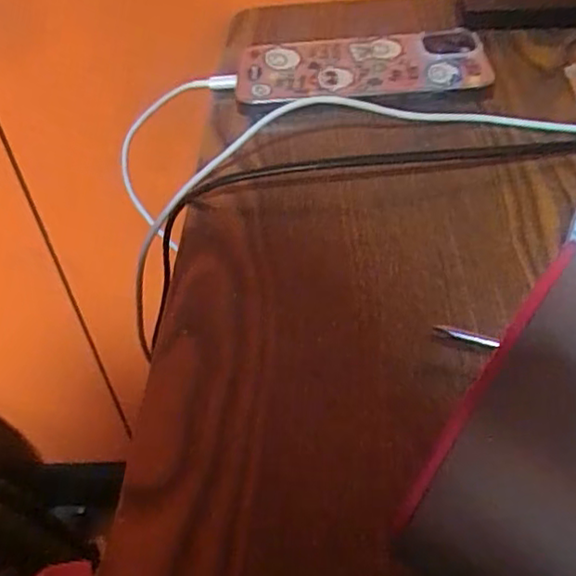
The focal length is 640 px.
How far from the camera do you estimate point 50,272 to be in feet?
2.47

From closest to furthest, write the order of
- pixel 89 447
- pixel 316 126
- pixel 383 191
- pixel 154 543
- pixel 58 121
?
1. pixel 154 543
2. pixel 383 191
3. pixel 316 126
4. pixel 58 121
5. pixel 89 447

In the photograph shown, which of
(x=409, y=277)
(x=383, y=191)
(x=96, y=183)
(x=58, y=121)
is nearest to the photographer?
(x=409, y=277)

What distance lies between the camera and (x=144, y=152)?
492 millimetres

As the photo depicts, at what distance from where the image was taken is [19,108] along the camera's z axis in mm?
686

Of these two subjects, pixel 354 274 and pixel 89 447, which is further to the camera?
pixel 89 447

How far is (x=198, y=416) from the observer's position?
229 mm

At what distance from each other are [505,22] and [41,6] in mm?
407

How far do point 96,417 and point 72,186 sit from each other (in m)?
0.37

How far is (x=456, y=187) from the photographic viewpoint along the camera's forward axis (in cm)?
29.7

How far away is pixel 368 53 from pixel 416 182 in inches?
4.38

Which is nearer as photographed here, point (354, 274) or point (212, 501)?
point (212, 501)

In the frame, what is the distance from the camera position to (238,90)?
362 millimetres

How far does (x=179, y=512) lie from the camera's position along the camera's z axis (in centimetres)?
20.2

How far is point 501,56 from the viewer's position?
0.35 meters

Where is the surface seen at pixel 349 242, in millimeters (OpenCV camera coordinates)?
(27, -20, 287)

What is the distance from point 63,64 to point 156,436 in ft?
1.66

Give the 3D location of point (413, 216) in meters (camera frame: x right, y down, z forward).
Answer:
(0.055, -0.032, 0.285)

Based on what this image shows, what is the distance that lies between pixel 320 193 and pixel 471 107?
0.314 ft

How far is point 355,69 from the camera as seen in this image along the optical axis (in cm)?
36.1

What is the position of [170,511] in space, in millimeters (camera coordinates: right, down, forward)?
(-37, 70, 202)

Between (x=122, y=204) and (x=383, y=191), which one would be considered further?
(x=122, y=204)

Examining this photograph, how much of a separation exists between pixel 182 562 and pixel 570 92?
0.984ft
